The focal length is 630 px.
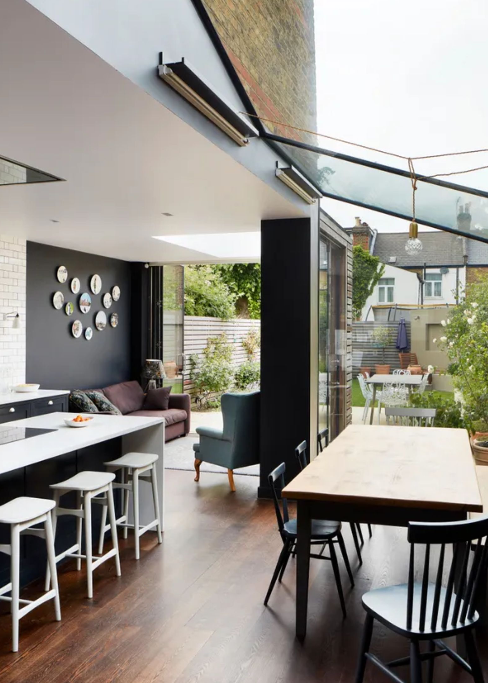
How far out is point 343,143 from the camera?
450cm

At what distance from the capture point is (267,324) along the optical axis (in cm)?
603

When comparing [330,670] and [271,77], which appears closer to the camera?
[330,670]

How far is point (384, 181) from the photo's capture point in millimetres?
4983

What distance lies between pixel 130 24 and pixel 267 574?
3.23m

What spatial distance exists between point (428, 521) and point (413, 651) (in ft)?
2.28

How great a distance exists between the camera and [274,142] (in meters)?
4.49

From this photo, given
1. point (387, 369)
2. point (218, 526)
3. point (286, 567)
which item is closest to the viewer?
point (286, 567)

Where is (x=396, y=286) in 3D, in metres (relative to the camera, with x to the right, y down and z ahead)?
(1.51, -0.54, 6.17)

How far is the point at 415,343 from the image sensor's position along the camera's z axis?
243 inches

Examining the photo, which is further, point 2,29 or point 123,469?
point 123,469

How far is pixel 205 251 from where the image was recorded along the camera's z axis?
8305mm

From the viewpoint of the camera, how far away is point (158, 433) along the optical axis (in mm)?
4870

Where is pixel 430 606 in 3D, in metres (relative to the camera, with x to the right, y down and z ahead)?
(0.76, 1.08, 2.61)

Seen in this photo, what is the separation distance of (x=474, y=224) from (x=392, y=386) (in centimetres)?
176

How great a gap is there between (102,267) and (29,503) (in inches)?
228

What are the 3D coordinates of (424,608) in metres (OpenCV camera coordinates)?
(0.68, 1.00, 2.40)

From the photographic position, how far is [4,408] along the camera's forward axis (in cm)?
619

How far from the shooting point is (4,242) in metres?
6.92

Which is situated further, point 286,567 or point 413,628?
point 286,567

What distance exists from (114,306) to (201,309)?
4357mm

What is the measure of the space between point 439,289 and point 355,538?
9.18ft

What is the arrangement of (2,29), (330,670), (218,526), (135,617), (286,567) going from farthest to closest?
1. (218,526)
2. (286,567)
3. (135,617)
4. (330,670)
5. (2,29)
